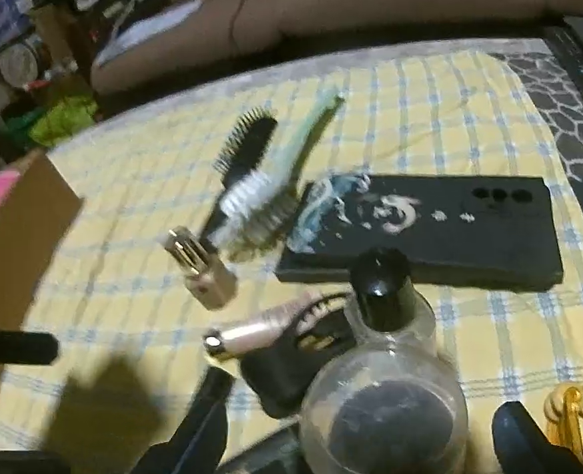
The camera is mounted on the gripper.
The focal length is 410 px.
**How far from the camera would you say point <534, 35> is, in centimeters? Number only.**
74.0

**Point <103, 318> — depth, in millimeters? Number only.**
303

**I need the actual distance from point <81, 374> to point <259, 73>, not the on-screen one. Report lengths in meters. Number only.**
0.422

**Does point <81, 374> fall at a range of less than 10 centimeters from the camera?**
no

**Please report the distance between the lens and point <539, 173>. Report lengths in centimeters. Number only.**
25.4

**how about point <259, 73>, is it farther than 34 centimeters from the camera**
yes

